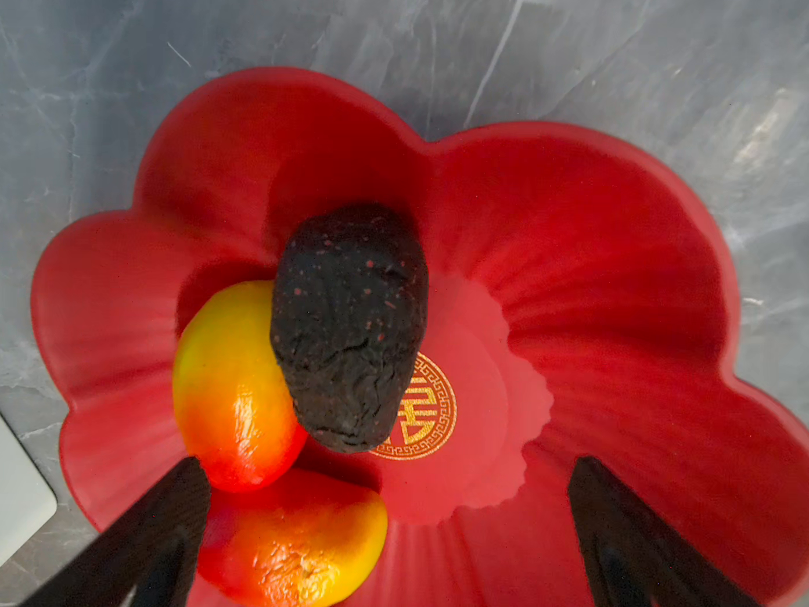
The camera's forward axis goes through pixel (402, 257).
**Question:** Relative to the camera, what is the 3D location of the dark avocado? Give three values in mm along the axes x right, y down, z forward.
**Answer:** -12, 18, 105

